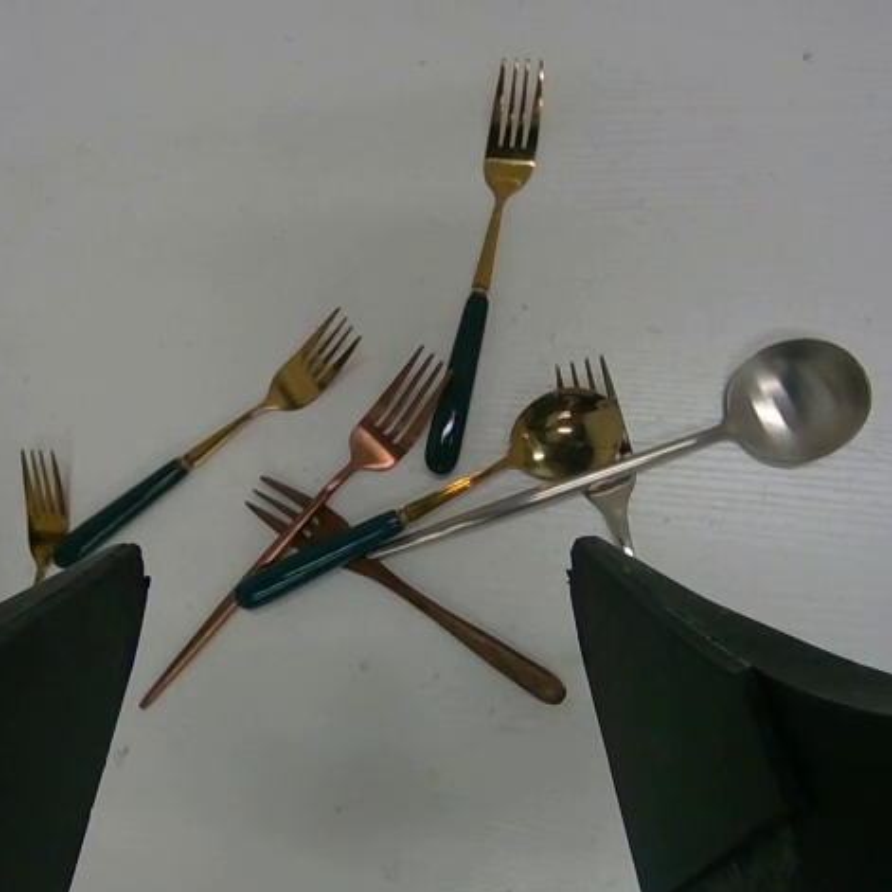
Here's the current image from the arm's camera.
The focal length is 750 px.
Left or right: where is the silver spoon at 796,402 relative to the jaws?
=> right
camera to the silver spoon at 796,402 distance pls
Roughly is fine.
=> about 290 mm
